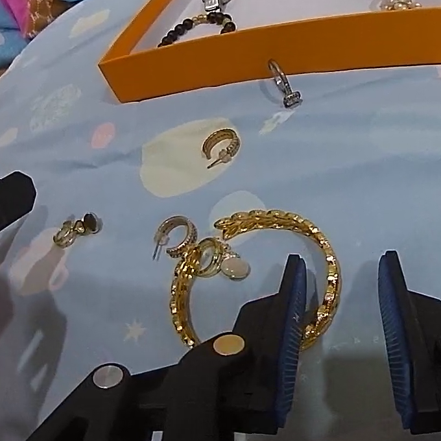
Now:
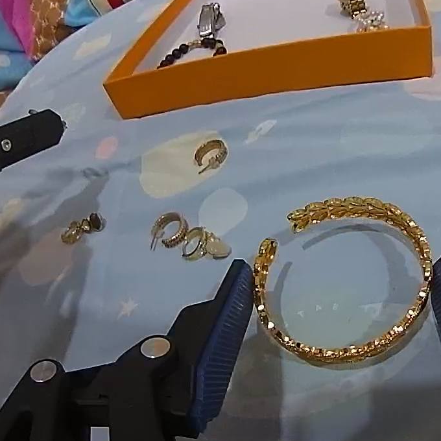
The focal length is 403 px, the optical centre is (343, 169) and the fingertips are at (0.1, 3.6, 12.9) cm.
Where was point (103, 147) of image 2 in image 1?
[99, 135]
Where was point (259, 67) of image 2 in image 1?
[273, 47]
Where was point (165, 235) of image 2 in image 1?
[170, 243]
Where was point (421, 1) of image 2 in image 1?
out of view
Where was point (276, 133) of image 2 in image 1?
[296, 124]
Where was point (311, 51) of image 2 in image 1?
[332, 30]
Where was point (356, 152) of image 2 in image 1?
[388, 149]
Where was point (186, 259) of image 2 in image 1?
[198, 275]
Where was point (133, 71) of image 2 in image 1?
[132, 49]
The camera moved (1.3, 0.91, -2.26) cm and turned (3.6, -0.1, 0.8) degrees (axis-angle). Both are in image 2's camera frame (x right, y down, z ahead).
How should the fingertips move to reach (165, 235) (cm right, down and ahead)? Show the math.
In image 1: (170, 243)
Lens distortion: noticeable, but triangulation still works here
Corrected for the turn = (170, 243) rotated by (-3.6, 0.1, -0.8) degrees = (170, 272)
Shift in y = 272 - 235 = 37 px
Pixels from centre = 272 - 169 = 103 px
Depth = (focal length * move down - pixels from centre * move ahead) / shift = (403 * 0.91 - 103 * (-2.26)) / 37 = (366.73 - (-232.78)) / 37 = 599.51 / 37 = 16.2 cm
Right of the camera: about -7.8 cm
Down from the camera: about 2.9 cm
Offset = (right, down, depth) - fingertips = (-7.8, 2.9, 16.2) - (0.1, 3.6, 12.9) = (-7.9, -0.7, 3.3) cm
Between the fingers? no
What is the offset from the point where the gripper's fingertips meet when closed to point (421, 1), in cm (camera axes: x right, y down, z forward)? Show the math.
In image 1: out of view, so can't triangulate
Depth: about 22.8 cm
Right of the camera: about 4.7 cm
Down from the camera: about -10.3 cm
Offset = (right, down, depth) - fingertips = (4.7, -10.3, 22.8) - (0.1, 3.6, 12.9) = (4.6, -13.9, 9.9) cm
Between the fingers? no
